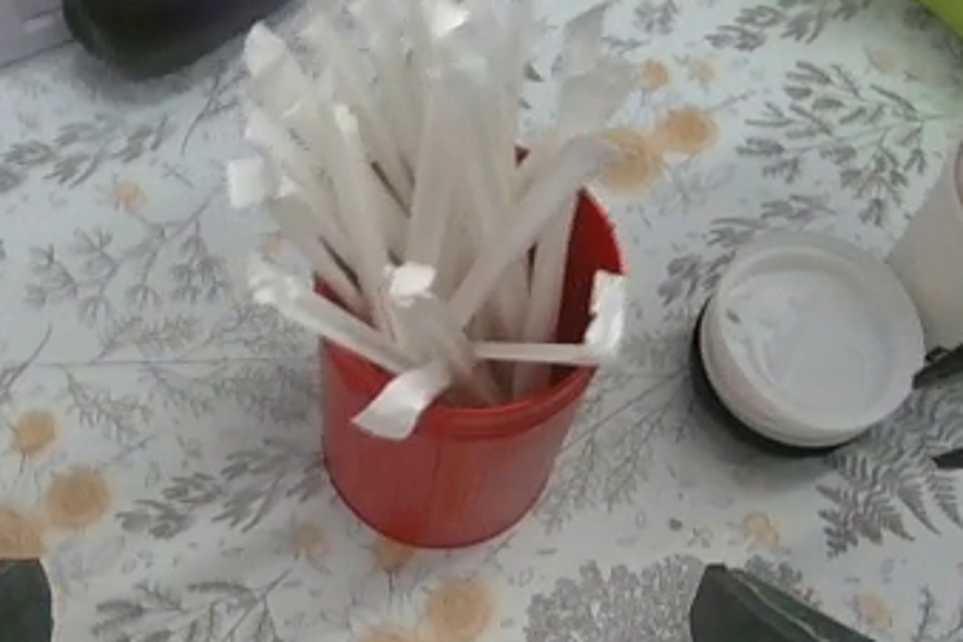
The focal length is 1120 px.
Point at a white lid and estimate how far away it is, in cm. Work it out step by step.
Location: (811, 333)
Opposite edges: (715, 292), (910, 390)
Apparent size = sqrt((910 - 715)**2 + (390 - 292)**2) = 218 px
Real size ~ 9.2 cm
Depth = focal length * real size / apparent size = 1120 * 9.2 / 218 = 47.3 cm
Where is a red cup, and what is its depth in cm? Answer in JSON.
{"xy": [450, 487], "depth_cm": 42.0}
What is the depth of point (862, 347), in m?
0.493
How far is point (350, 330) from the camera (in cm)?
35.5
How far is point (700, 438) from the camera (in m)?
0.517
